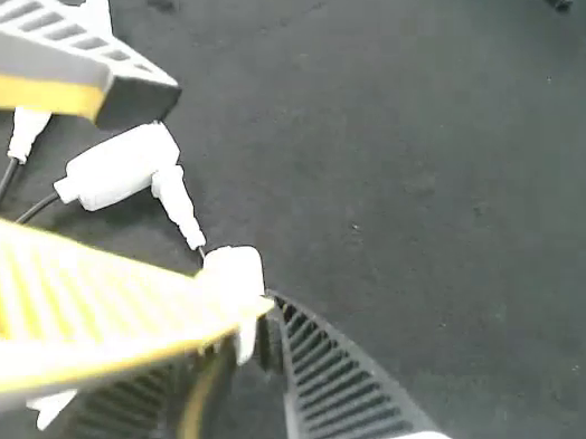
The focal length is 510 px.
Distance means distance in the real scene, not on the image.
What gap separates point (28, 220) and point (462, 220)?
0.221m

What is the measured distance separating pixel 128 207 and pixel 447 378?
0.564ft

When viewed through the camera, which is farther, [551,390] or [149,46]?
[149,46]

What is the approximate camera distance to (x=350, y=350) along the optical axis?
10.0cm

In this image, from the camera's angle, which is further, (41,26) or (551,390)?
(551,390)

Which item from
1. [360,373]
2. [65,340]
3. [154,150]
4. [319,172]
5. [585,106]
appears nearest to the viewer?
[65,340]

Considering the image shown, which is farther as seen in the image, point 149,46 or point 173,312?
point 149,46

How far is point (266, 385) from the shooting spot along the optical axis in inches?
8.71

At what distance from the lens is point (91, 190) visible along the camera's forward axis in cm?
23.1

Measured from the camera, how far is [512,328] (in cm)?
26.0

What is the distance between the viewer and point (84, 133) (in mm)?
256

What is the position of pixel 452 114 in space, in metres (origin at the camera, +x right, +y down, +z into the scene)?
(0.097, -0.064, 0.318)

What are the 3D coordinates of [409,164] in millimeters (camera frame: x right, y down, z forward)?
(66, -31, 293)

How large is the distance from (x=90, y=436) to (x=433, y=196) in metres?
0.241

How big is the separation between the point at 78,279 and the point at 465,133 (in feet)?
0.935

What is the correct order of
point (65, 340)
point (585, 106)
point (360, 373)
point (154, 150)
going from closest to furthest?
point (65, 340) → point (360, 373) → point (154, 150) → point (585, 106)

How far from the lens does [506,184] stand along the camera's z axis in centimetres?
30.2

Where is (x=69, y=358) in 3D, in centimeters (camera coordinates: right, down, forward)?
(-2.7, 1.7, 6.1)

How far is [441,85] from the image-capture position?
12.89 inches

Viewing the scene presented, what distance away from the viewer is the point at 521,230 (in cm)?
28.9

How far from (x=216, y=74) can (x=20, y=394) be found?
0.843 ft

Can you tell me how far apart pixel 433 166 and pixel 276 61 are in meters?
0.111

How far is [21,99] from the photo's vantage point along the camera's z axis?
104 millimetres
